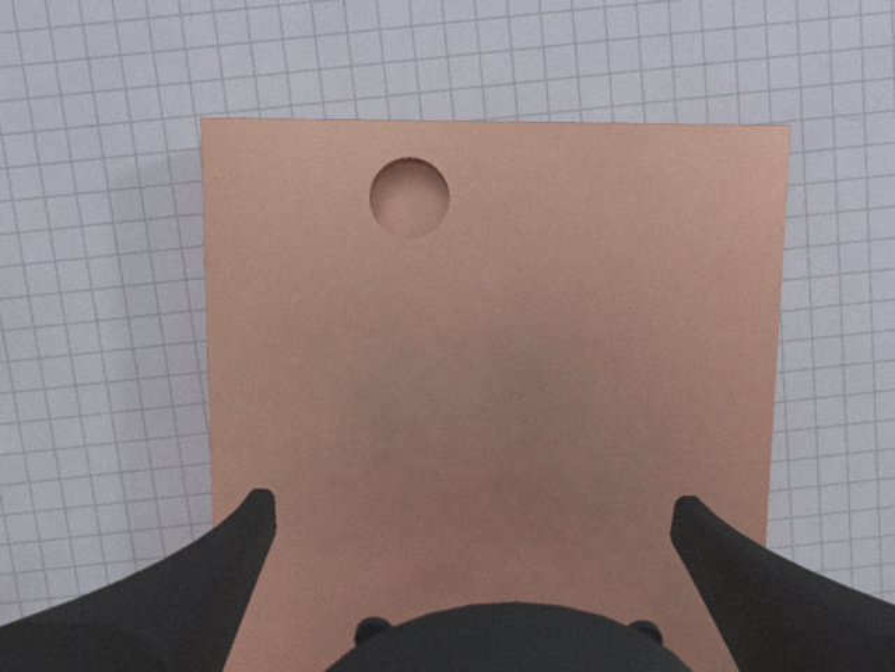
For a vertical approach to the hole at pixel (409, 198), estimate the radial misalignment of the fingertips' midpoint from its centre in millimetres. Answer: 79
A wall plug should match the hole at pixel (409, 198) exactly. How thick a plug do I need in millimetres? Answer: 23
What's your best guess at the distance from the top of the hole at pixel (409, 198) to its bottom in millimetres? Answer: 8
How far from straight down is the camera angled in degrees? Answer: 5
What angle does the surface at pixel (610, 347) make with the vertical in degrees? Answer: 90
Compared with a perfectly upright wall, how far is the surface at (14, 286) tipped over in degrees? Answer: 90
